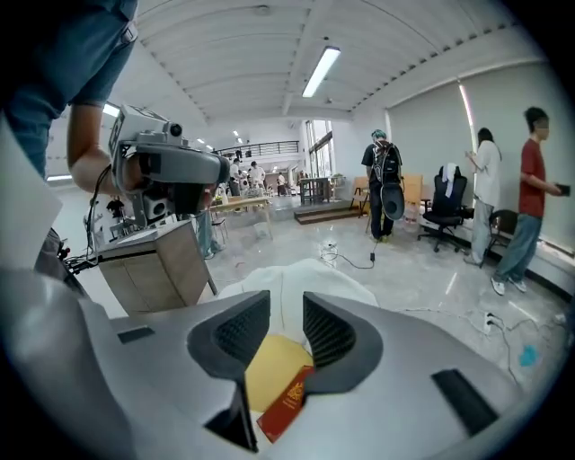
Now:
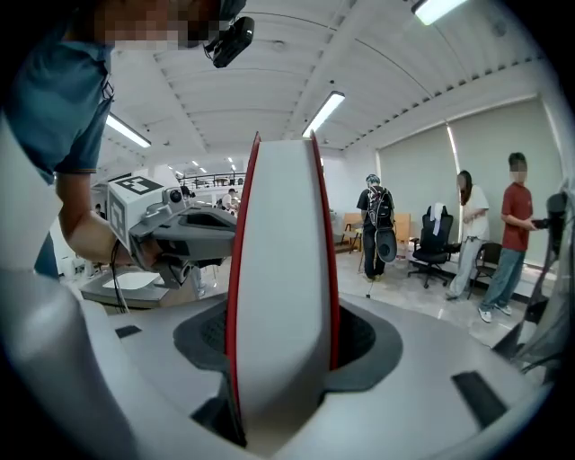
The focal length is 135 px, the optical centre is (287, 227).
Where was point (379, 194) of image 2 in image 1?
[384, 148]
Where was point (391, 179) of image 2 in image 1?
[401, 139]
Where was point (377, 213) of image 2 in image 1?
[383, 168]
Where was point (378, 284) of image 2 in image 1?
[385, 245]
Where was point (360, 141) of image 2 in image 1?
[368, 101]
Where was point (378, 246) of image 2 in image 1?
[385, 204]
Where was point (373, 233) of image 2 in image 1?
[378, 189]
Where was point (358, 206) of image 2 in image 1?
[363, 162]
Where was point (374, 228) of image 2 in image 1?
[379, 184]
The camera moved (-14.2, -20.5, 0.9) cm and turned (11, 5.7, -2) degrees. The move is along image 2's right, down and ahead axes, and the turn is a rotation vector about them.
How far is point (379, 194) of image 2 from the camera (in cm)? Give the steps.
In image 1: (384, 148)
Lens distortion: too large to triangulate
Depth by eye ≈ 154.5 cm
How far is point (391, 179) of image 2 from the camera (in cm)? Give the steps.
In image 1: (401, 139)
Lens distortion: too large to triangulate
Depth by eye ≈ 249.9 cm
